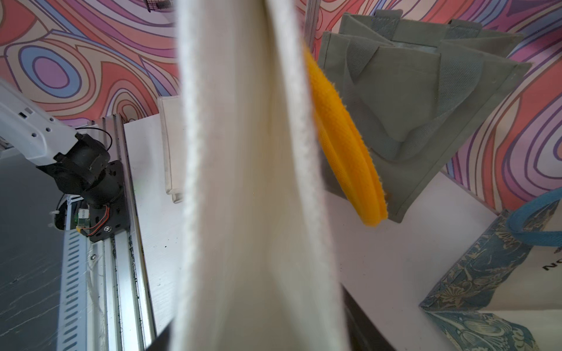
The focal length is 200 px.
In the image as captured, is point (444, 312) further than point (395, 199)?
No

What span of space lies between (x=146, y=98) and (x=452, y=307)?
884 mm

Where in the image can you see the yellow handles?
[343, 145]

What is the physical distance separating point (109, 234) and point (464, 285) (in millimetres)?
663

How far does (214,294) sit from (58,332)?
447 millimetres

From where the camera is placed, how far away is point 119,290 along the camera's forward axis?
349 millimetres

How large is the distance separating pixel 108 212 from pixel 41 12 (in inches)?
17.55

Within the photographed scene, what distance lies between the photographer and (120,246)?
394mm

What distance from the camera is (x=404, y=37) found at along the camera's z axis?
0.339 m

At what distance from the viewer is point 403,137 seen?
0.325 m

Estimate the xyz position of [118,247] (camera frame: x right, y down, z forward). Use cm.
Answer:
(-30.5, 13.4, 39.3)

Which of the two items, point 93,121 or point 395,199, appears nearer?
point 395,199

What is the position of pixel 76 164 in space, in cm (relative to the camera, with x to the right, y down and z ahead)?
(-34.2, -1.7, 34.4)

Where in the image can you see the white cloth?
(252, 182)

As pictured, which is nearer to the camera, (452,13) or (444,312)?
(444,312)

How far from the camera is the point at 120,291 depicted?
0.349 meters

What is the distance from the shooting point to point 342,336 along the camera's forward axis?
0.060 meters

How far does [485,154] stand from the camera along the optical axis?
467 millimetres

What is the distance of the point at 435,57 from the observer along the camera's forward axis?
25.7cm
